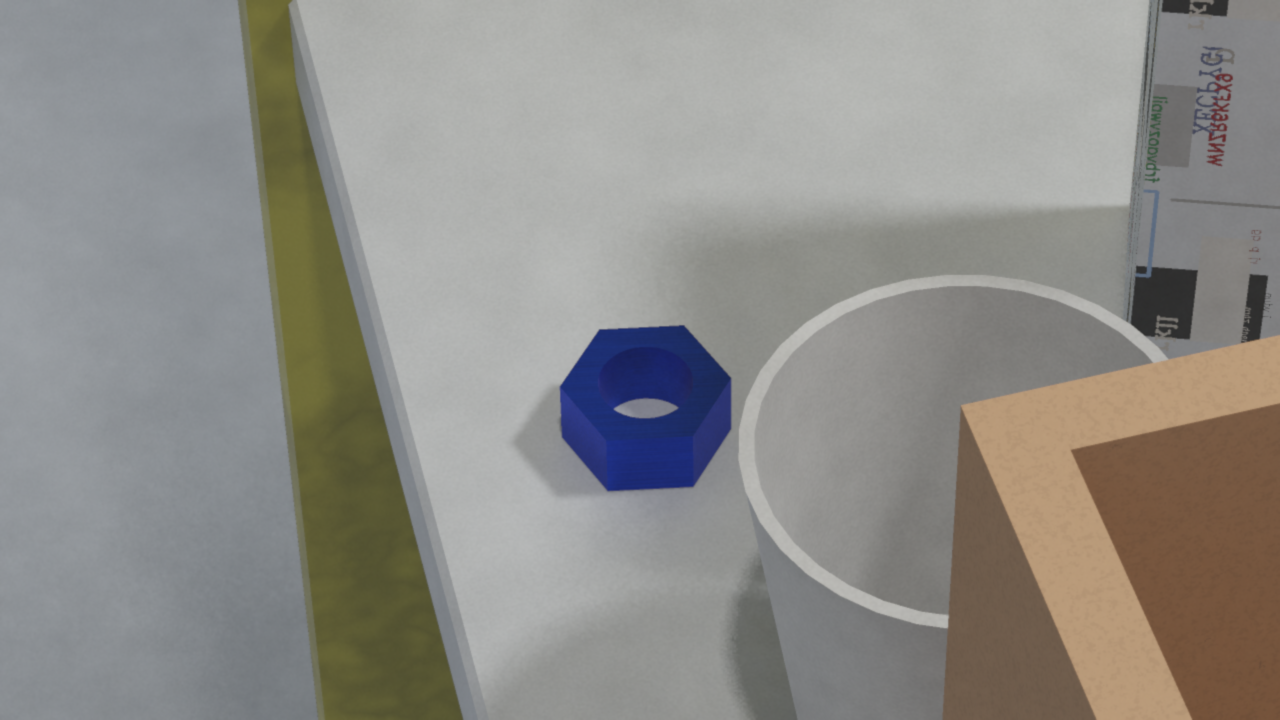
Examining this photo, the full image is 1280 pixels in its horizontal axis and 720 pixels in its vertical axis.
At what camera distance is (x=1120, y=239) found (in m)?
1.01

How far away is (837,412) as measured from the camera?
0.89 metres

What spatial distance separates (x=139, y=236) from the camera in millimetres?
2153

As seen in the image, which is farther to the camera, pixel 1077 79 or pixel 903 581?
pixel 1077 79

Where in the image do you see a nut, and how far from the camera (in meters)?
[646,375], 0.979 meters

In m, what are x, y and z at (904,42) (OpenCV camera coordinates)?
(0.062, -0.075, 1.058)

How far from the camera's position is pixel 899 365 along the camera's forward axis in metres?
0.89

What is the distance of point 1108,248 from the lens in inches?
39.89

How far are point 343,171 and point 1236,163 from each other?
24.5 cm

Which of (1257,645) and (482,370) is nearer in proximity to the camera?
(1257,645)

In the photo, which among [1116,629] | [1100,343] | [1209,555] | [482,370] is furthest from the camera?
[482,370]

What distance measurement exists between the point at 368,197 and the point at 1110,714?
16.09 inches

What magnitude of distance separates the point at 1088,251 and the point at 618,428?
126mm

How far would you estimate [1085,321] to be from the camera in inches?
34.62

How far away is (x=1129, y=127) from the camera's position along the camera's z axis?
1.04m

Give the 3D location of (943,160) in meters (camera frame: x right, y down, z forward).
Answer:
(0.070, -0.046, 1.032)

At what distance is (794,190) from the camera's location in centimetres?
102.7

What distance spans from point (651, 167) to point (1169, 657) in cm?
32.6
